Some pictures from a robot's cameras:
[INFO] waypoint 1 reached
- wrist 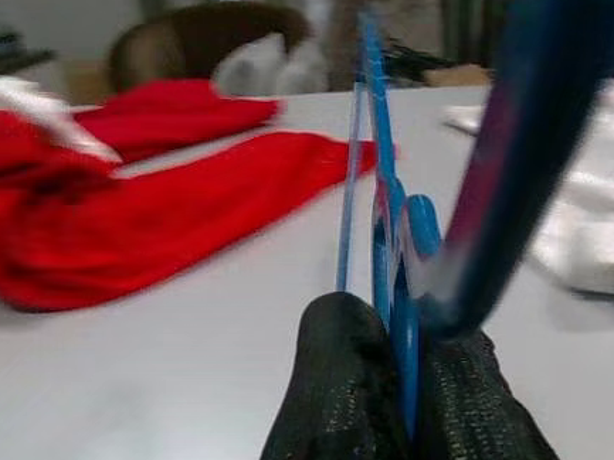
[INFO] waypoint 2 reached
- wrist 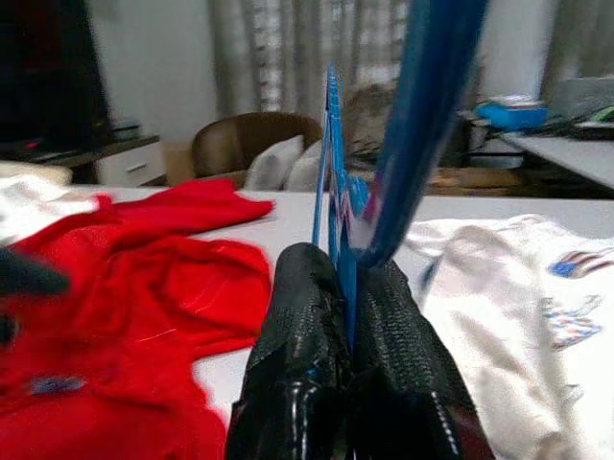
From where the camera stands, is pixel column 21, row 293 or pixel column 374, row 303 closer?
Pixel column 374, row 303 is the nearer one.
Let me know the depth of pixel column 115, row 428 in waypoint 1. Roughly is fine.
Maybe 10 inches.
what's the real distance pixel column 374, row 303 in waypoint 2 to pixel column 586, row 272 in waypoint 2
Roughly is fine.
Roughly 14 inches in a straight line.
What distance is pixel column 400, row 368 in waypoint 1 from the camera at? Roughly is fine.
3 inches, roughly.
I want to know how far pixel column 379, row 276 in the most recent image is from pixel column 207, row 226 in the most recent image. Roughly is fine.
Best guess: 20 inches.
